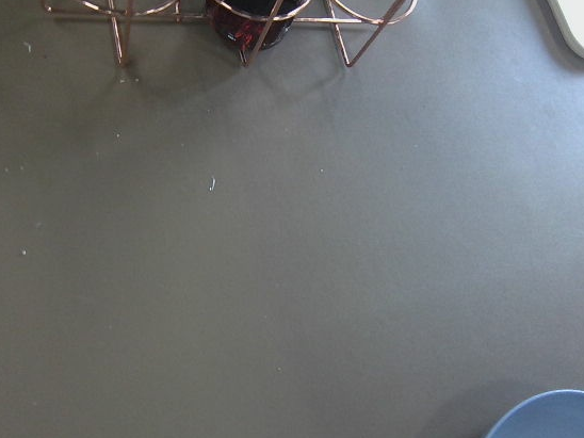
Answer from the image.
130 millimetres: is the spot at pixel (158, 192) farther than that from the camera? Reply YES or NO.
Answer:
YES.
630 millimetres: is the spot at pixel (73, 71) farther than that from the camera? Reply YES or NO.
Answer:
NO.
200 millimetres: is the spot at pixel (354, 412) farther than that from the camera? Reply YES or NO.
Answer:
YES.
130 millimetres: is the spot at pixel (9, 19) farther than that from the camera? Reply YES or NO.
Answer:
YES.
